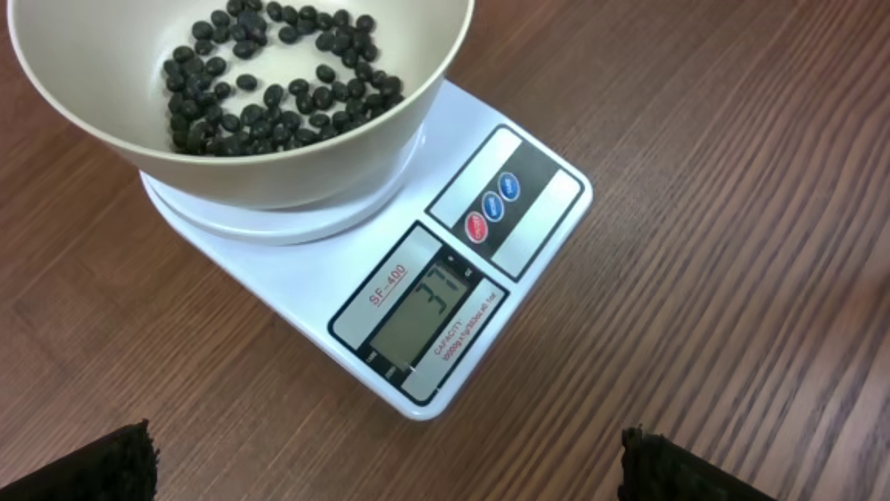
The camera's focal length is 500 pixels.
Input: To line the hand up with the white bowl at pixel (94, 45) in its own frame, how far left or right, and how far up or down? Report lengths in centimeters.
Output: left by 12.6; up by 6.9
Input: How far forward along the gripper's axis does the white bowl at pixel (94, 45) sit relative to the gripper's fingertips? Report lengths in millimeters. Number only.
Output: 157
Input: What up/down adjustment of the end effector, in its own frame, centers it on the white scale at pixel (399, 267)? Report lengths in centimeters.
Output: down by 2.4
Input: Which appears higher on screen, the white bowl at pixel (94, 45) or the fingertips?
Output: The white bowl at pixel (94, 45)
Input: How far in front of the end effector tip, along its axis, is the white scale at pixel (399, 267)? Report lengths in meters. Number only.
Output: 0.138
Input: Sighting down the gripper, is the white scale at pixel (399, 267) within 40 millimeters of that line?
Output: Yep
